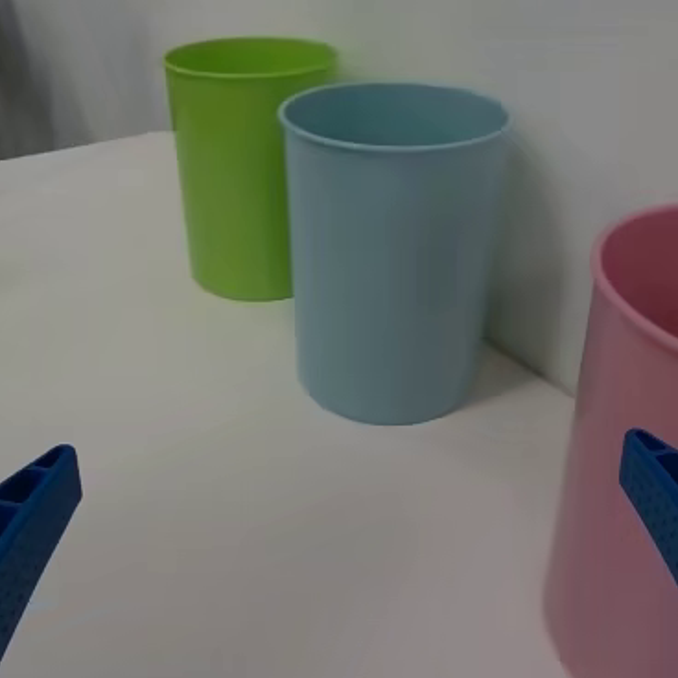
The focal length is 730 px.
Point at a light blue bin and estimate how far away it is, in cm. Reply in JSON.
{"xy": [393, 249], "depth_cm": 48.1}
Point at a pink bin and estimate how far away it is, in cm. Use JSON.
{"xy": [649, 581], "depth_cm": 31.1}
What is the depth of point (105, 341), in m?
0.65
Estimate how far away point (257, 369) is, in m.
0.61
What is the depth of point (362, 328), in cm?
51.5
